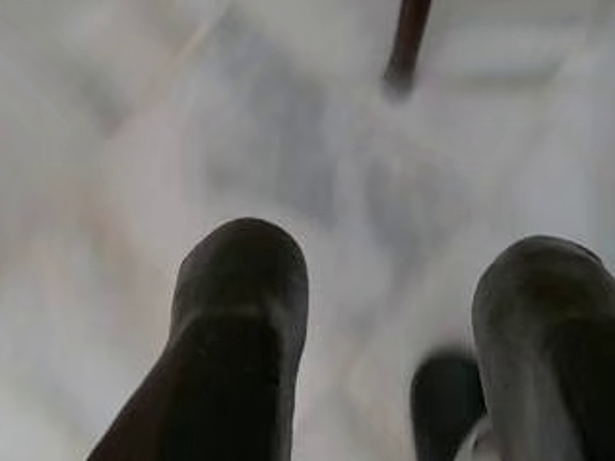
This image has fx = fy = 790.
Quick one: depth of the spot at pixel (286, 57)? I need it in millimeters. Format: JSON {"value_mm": 651}
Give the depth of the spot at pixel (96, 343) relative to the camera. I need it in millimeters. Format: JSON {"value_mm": 662}
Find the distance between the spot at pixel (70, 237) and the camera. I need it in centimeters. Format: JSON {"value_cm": 66.7}
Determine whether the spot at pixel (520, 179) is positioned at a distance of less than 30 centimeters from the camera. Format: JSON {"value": false}
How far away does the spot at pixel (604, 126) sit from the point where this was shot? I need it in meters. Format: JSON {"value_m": 0.625}
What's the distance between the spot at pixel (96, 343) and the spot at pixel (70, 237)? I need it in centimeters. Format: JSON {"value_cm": 9.2}
